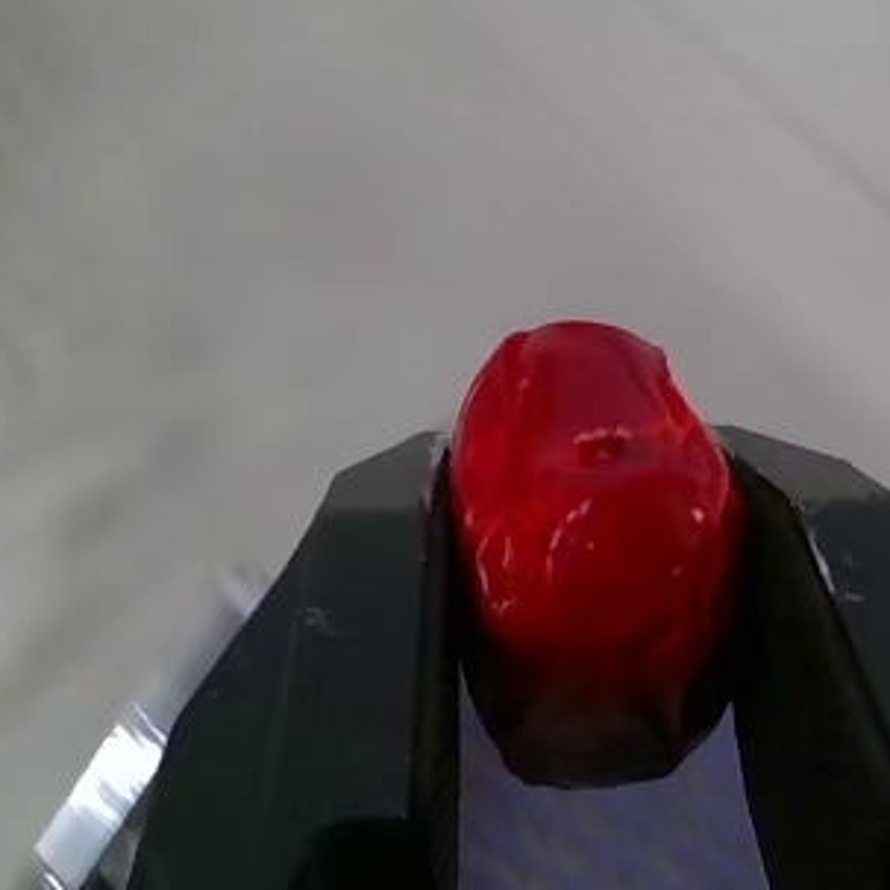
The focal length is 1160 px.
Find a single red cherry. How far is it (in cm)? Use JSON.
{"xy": [591, 489], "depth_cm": 7.3}
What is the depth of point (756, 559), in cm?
7.8
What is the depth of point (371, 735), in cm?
6.0
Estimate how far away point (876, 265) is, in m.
0.292
